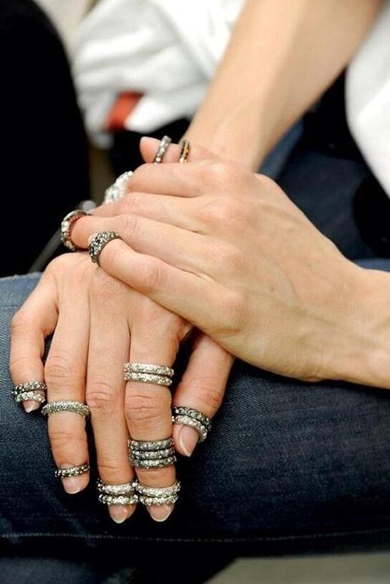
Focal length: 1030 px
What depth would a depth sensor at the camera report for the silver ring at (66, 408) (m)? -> 0.428
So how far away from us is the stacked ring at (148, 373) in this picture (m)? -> 0.424
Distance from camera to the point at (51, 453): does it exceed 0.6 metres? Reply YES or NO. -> NO
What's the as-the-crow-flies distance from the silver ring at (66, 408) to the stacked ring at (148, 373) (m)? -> 0.037
